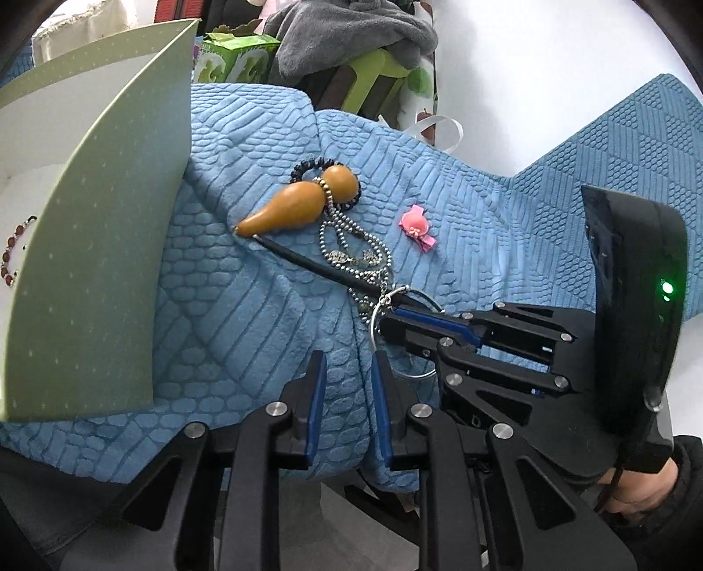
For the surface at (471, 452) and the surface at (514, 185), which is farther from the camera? the surface at (514, 185)
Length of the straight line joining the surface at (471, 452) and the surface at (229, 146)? 0.233 meters
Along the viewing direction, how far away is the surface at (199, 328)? 0.129 meters
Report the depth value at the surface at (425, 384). 0.173 meters
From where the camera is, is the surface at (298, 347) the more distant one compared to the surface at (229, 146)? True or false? false
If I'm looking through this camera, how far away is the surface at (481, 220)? 0.305 meters
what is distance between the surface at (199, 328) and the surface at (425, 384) 0.147 meters
